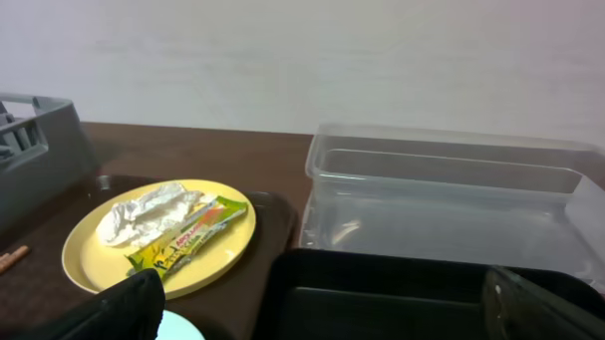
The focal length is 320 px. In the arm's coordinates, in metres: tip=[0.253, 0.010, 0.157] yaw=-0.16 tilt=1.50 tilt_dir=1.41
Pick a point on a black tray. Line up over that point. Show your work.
Black tray: at (400, 308)
Spot straight below the gripper: below the image
Error right in the image ≈ 0.075 m
Error up in the image ≈ 0.129 m
Image right, in the arm's axes = (cos(yaw), sin(yaw)) = (cos(-0.16), sin(-0.16)) = (0.987, -0.159)
Image up, in the arm's axes = (-sin(yaw), cos(yaw)) = (0.159, 0.987)
Move = error right × image right + error up × image up = 0.075 × (0.987, -0.159) + 0.129 × (0.159, 0.987) = (0.095, 0.115) m
Target = tip + move = (0.253, 0.010) + (0.095, 0.115) = (0.348, 0.125) m
Distance to move = √(0.095² + 0.115²) = 0.149 m
Lined up to begin with (within 0.02 m)? 0.149 ≥ 0.02, so no
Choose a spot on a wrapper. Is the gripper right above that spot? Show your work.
Wrapper: at (189, 239)
Spot straight below the gripper: below the image
Error right in the image ≈ -0.128 m
Error up in the image ≈ 0.189 m
Image right, in the arm's axes = (cos(yaw), sin(yaw)) = (cos(-0.16), sin(-0.16)) = (0.987, -0.159)
Image up, in the arm's axes = (-sin(yaw), cos(yaw)) = (0.159, 0.987)
Move = error right × image right + error up × image up = -0.128 × (0.987, -0.159) + 0.189 × (0.159, 0.987) = (-0.096, 0.207) m
Target = tip + move = (0.253, 0.010) + (-0.096, 0.207) = (0.157, 0.217) m
Distance to move = √((-0.096)² + 0.207²) = 0.228 m
Lined up (within 0.02 m)? 0.228 ≥ 0.02, so no
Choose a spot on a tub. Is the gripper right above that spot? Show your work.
Tub: at (449, 199)
Spot straight below the gripper: below the image
Error right in the image ≈ 0.156 m
Error up in the image ≈ 0.256 m
Image right, in the arm's axes = (cos(yaw), sin(yaw)) = (cos(-0.16), sin(-0.16)) = (0.987, -0.159)
Image up, in the arm's axes = (-sin(yaw), cos(yaw)) = (0.159, 0.987)
Move = error right × image right + error up × image up = 0.156 × (0.987, -0.159) + 0.256 × (0.159, 0.987) = (0.195, 0.228) m
Target = tip + move = (0.253, 0.010) + (0.195, 0.228) = (0.448, 0.238) m
Distance to move = √(0.195² + 0.228²) = 0.300 m
Lined up (within 0.02 m)? 0.300 ≥ 0.02, so no
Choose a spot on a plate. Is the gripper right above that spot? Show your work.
Plate: at (90, 249)
Spot straight below the gripper: below the image
Error right in the image ≈ -0.228 m
Error up in the image ≈ 0.181 m
Image right, in the arm's axes = (cos(yaw), sin(yaw)) = (cos(-0.16), sin(-0.16)) = (0.987, -0.159)
Image up, in the arm's axes = (-sin(yaw), cos(yaw)) = (0.159, 0.987)
Move = error right × image right + error up × image up = -0.228 × (0.987, -0.159) + 0.181 × (0.159, 0.987) = (-0.196, 0.215) m
Target = tip + move = (0.253, 0.010) + (-0.196, 0.215) = (0.057, 0.225) m
Distance to move = √((-0.196)² + 0.215²) = 0.291 m
Lined up (within 0.02 m)? 0.291 ≥ 0.02, so no
